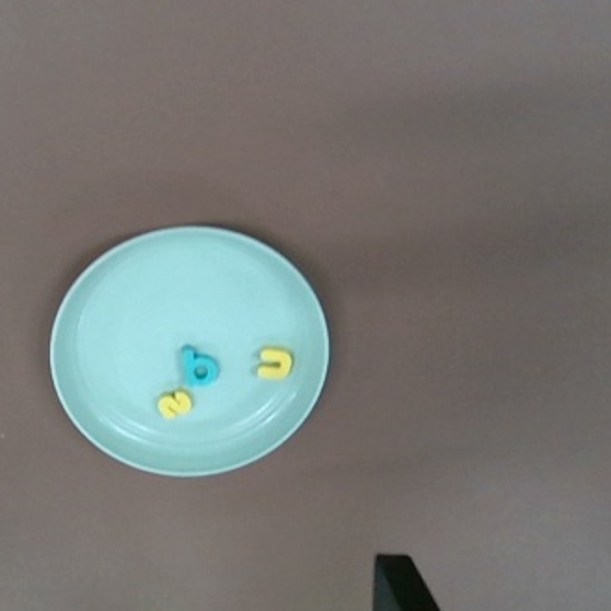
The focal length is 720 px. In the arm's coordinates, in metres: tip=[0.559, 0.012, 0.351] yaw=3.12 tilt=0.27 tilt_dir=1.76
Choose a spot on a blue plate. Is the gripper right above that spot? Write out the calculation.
Blue plate: at (190, 335)
Spot straight below the gripper: (166, 205)
Offset right in the image ≈ 0.014 m
Offset up in the image ≈ -0.097 m
Image right, in the arm's axes = (cos(yaw), sin(yaw)) = (cos(3.12), sin(3.12)) = (-1.000, 0.022)
Image up, in the arm's axes = (-sin(yaw), cos(yaw)) = (-0.022, -1.000)
Move = offset right × image right + offset up × image up = 0.014 × (-1.000, 0.022) + (-0.097) × (-0.022, -1.000) = (-0.012, 0.097) m
New position = tip + move = (0.559, 0.012) + (-0.012, 0.097) = (0.547, 0.109) m
Distance to move = √((-0.012)² + 0.097²) = 0.098 m
Lined up (within 0.02 m)? 0.098 ≥ 0.02, so no
